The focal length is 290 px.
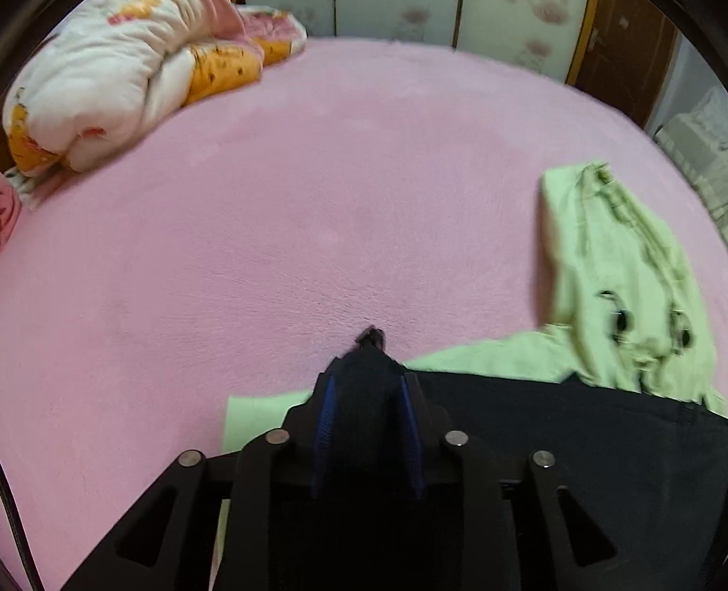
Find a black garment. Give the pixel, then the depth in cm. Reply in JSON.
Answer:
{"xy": [578, 442], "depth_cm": 10.9}

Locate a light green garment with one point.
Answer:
(619, 282)

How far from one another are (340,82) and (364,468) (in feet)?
1.847

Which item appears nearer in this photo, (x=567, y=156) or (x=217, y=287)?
(x=217, y=287)

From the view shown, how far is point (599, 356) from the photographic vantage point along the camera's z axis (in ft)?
0.465

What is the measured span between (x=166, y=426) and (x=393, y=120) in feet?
1.266

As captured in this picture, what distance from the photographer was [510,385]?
135mm

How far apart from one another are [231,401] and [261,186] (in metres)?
0.189

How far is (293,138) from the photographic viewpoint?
0.294 m

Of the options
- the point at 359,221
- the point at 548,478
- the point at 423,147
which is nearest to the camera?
the point at 548,478

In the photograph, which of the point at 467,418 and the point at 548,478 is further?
the point at 467,418

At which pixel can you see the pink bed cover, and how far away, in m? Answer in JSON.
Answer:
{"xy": [317, 201], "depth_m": 0.228}

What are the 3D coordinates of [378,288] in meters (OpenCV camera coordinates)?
(0.009, -0.004, 0.180)

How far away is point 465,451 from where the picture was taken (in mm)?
67

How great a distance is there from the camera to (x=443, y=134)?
0.304 metres

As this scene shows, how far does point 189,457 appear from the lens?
0.210ft

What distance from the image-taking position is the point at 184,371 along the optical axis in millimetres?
148

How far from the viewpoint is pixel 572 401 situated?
125 millimetres

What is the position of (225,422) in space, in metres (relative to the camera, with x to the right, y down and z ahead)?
(-0.071, 0.065, 0.128)

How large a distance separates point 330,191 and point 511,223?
0.505 feet
